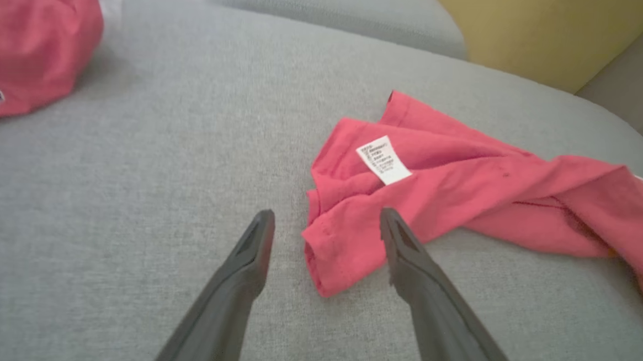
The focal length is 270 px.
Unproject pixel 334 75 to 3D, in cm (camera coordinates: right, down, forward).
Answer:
(1.3, -10.3, 27.0)

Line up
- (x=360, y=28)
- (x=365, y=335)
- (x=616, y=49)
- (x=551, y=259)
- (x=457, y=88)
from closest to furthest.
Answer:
(x=365, y=335) → (x=551, y=259) → (x=457, y=88) → (x=360, y=28) → (x=616, y=49)

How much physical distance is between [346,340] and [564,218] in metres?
0.20

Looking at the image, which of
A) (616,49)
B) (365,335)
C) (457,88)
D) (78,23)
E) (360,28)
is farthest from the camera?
(616,49)

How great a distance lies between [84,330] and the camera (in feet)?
0.37

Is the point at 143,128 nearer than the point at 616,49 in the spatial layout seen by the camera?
Yes

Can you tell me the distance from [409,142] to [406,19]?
48.6cm

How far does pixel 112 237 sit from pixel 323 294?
0.11 meters

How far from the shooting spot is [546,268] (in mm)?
196

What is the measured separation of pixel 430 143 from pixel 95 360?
218 millimetres

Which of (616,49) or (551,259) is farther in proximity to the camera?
(616,49)

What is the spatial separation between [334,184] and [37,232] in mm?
152

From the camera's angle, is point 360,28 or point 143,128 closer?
point 143,128

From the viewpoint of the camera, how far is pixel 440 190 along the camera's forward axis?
0.17 meters

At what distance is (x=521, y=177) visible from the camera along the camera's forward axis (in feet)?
0.61

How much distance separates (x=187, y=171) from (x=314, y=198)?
0.270 feet

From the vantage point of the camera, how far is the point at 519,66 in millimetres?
594

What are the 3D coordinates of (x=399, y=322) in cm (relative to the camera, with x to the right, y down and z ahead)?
(4.5, 8.1, 14.9)

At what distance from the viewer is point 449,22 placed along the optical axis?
0.63 m

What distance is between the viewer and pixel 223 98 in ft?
0.69

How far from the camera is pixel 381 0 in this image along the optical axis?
1.797ft

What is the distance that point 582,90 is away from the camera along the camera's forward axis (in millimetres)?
685

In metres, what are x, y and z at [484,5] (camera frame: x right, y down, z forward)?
(0.384, -0.415, 0.631)
